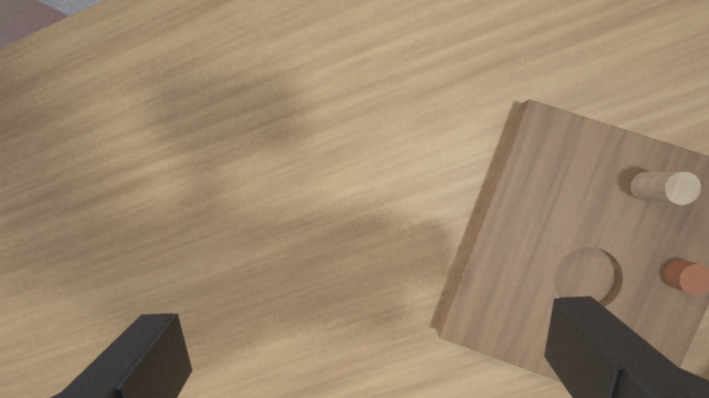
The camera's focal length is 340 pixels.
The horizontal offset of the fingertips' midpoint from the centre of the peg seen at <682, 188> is 13.0 cm.
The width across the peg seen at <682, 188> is 1.3 cm.
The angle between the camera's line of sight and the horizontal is 83 deg.
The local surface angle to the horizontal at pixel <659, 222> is 0 deg.
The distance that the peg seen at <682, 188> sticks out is 2.0 cm.
